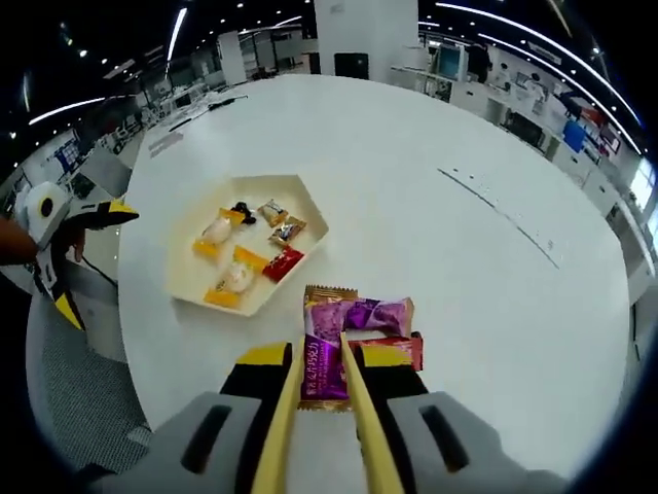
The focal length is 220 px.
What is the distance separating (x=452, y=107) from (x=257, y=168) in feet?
2.663

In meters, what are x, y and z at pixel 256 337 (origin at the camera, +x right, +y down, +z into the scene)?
(-0.068, 0.086, 0.192)

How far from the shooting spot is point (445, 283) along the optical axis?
212mm

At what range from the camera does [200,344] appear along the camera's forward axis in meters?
0.186

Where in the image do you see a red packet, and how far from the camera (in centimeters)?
(416, 353), 16.5 centimeters

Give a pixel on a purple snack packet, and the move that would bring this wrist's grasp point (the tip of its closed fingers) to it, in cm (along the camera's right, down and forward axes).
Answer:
[327,345], offset (-1.0, 0.4, -0.3)

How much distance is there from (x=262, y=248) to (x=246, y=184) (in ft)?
0.385

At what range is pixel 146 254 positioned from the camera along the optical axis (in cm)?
26.4

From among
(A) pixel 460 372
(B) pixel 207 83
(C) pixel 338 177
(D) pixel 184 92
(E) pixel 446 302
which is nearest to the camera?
(A) pixel 460 372

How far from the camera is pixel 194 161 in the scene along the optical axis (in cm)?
43.3

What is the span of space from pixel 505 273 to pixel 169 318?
426 millimetres

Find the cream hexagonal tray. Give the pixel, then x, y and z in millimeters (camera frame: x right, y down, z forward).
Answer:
(185, 288), at (-165, 46, 213)

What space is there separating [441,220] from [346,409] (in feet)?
0.841

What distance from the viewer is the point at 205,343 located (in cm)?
18.7

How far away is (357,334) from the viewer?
0.620 ft

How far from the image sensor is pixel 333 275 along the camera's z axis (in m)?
0.229

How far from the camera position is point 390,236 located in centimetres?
25.5

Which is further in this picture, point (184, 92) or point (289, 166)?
point (184, 92)

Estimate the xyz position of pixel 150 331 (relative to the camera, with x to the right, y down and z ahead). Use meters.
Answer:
(-0.220, 0.104, 0.190)

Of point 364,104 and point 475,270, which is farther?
point 364,104

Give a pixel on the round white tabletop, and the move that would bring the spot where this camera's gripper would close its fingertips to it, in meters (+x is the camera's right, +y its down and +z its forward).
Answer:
(494, 134), offset (0.553, -0.441, 0.357)
